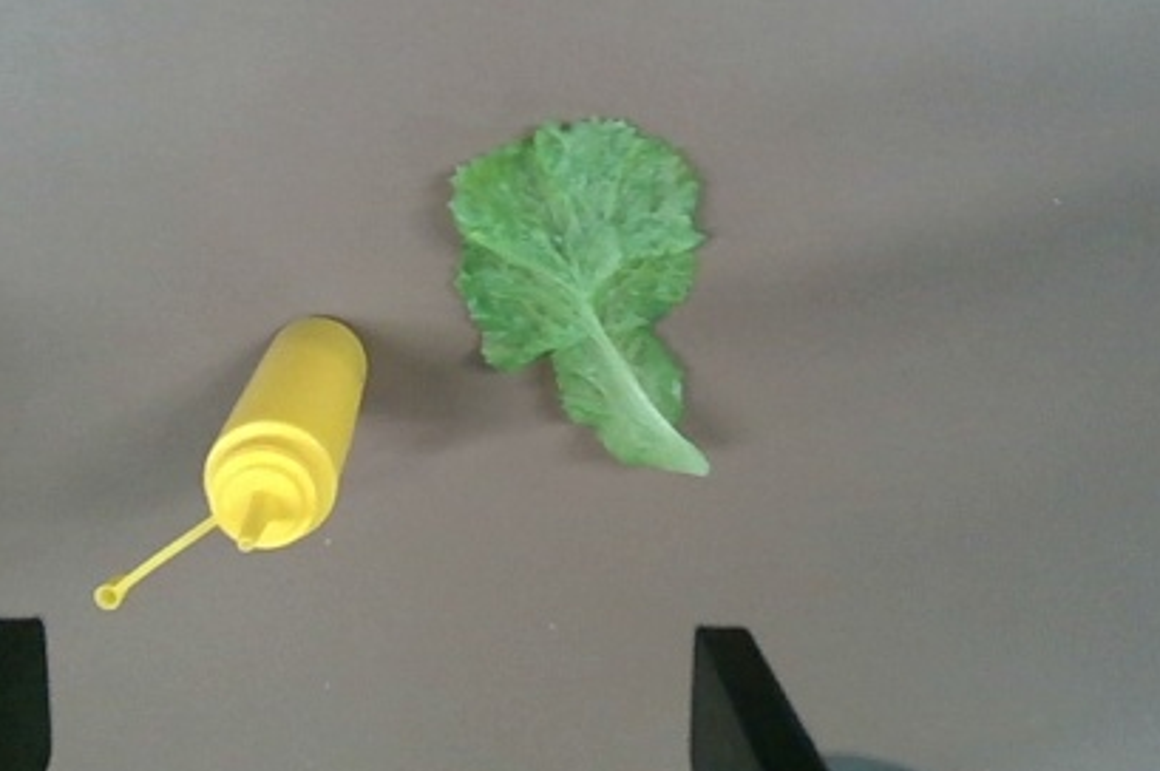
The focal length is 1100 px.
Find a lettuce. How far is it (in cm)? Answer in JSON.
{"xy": [580, 262], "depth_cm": 49.0}
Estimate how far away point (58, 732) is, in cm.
58.1
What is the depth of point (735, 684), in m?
0.129
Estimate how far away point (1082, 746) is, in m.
0.562
